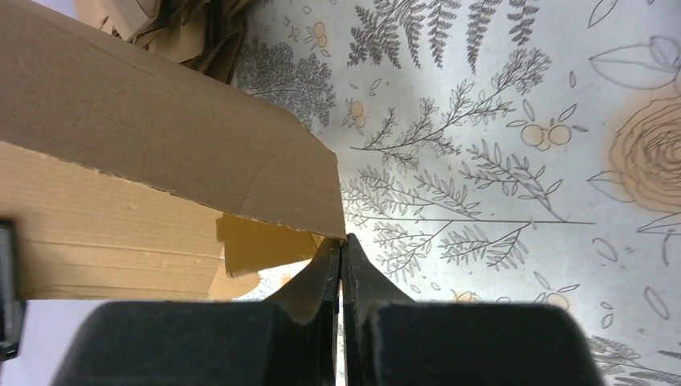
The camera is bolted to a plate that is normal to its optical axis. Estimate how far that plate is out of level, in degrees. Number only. 49
